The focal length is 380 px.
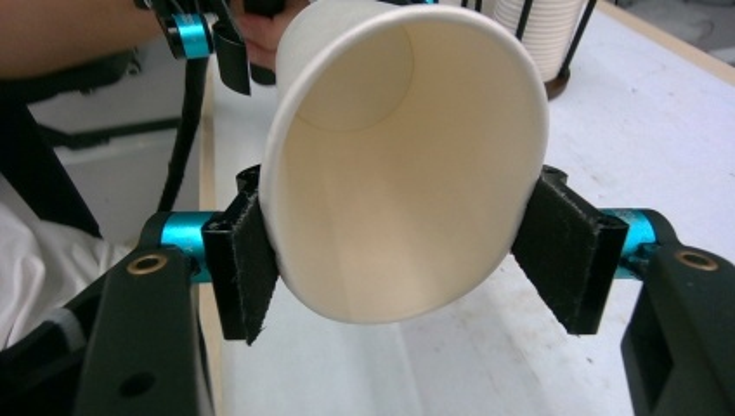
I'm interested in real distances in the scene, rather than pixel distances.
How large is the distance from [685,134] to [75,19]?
510 millimetres

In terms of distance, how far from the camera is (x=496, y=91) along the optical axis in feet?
0.308

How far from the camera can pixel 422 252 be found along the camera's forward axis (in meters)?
0.123

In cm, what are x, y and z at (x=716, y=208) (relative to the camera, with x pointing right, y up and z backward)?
(25.5, -0.1, -27.3)

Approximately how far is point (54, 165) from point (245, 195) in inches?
18.82

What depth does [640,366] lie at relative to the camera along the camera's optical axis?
0.225ft

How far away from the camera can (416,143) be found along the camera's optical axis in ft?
0.479

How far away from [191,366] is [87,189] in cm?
154.0

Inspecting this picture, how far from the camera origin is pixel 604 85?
0.387 meters

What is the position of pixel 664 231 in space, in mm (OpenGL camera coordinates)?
(65, -5, -81)

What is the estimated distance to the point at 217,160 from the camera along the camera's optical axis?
33.5cm

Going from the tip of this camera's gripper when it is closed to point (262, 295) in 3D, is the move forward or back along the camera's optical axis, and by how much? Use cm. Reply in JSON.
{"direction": "back", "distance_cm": 2.6}

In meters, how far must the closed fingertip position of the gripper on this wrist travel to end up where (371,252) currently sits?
0.014

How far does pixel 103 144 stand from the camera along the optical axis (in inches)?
56.52

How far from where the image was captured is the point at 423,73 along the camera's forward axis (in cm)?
13.6

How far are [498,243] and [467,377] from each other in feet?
0.424

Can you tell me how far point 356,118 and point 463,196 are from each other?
6.7cm

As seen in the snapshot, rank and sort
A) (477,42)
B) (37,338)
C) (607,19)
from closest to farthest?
1. (37,338)
2. (477,42)
3. (607,19)

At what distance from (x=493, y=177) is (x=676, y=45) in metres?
0.495

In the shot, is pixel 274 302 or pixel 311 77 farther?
pixel 274 302

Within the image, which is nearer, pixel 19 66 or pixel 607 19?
pixel 19 66

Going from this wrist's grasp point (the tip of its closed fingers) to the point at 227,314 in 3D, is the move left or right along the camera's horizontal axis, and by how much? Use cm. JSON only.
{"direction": "left", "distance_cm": 3.8}

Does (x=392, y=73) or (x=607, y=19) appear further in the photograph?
(x=607, y=19)

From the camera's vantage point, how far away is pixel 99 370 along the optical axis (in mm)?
48

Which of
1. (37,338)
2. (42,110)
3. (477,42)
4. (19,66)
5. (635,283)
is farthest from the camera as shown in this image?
(42,110)

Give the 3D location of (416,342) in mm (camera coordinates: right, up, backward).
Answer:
(29, -78, -218)

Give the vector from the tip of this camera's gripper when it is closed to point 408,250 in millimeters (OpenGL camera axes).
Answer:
(5, -8, -12)
